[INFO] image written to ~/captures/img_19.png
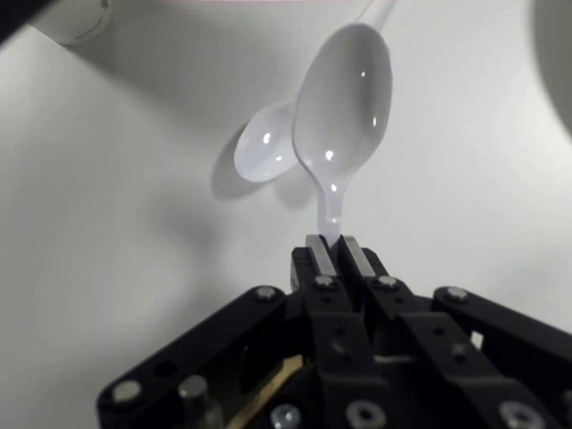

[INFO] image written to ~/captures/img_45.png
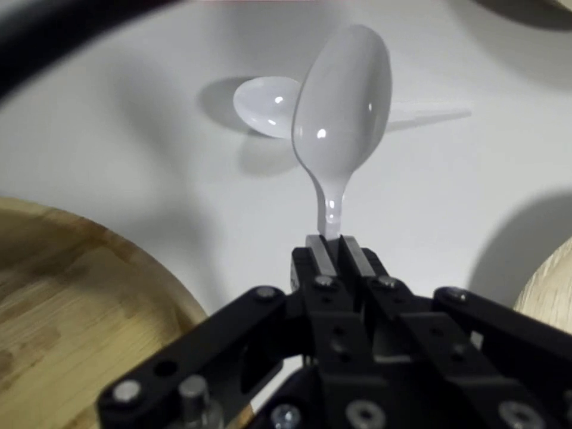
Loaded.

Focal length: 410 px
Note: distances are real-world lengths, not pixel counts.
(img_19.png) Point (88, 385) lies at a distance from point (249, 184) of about 15.4 centimeters.
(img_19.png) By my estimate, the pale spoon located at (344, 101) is 16.5 centimeters from the camera.
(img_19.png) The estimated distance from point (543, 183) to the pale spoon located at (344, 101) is 13.9 centimeters.
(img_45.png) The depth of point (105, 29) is 22.0 centimeters.
